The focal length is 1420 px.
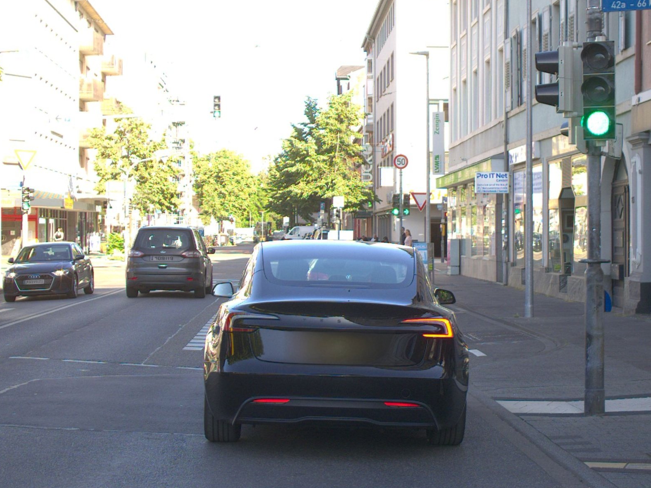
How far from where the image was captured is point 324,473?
9099 mm

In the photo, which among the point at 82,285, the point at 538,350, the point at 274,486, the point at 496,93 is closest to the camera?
the point at 274,486

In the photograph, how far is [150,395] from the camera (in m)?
13.2

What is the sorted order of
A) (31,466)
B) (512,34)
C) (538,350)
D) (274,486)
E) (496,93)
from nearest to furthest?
(274,486)
(31,466)
(538,350)
(512,34)
(496,93)

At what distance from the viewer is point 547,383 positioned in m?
14.9

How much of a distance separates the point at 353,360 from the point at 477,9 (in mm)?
44133

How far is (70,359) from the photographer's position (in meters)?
17.0

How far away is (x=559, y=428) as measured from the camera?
11.5 m

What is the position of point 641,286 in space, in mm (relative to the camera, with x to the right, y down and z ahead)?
(5872, 793, 26413)

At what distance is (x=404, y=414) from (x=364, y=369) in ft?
1.23

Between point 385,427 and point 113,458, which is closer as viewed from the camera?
point 385,427

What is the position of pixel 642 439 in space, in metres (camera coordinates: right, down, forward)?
(2.39, 1.47, 10.74)

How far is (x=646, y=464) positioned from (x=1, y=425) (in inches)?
197

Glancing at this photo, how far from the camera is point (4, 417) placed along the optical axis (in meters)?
11.7

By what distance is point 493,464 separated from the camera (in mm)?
9653

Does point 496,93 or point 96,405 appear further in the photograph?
point 496,93

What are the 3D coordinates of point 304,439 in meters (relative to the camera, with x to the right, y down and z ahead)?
(-0.13, 1.22, 8.93)

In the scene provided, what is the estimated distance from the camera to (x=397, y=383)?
891cm

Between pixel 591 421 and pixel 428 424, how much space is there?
3.34 m

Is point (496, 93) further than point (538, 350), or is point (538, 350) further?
point (496, 93)

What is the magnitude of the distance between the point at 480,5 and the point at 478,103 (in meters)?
3.57

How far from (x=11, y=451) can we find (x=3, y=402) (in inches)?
118

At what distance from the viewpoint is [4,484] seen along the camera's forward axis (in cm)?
870
